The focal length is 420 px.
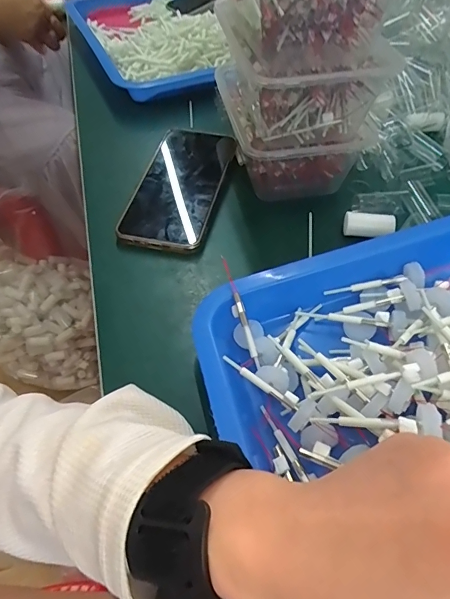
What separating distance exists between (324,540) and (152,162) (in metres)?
0.368

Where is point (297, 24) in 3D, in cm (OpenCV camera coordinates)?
(5.4, -20.7, 31.5)

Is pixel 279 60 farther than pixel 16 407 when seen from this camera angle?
Yes

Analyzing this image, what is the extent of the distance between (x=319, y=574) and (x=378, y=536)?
0.074 ft

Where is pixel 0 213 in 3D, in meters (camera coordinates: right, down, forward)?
(-0.382, -0.147, 0.714)

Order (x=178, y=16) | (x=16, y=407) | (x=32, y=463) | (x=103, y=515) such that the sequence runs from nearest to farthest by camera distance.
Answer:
1. (x=103, y=515)
2. (x=32, y=463)
3. (x=16, y=407)
4. (x=178, y=16)

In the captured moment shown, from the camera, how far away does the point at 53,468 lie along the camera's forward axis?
19.8 cm

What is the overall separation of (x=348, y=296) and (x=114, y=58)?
46.0cm

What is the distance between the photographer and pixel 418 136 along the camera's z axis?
0.420m

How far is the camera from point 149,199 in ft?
1.286

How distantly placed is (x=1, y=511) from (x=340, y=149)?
0.354 metres

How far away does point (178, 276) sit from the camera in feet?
1.140

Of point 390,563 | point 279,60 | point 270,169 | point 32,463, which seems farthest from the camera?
point 270,169

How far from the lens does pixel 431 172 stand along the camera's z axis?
417 mm

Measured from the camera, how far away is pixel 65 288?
0.968 meters

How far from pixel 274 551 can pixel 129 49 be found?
59.8cm

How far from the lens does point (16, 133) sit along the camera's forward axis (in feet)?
2.461

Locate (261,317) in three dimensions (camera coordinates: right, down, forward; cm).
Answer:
(2.6, 1.3, 30.4)

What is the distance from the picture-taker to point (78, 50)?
624 millimetres

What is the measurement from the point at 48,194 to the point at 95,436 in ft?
2.524

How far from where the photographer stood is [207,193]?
0.392 meters

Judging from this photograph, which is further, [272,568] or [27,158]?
[27,158]

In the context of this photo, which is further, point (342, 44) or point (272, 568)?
point (342, 44)
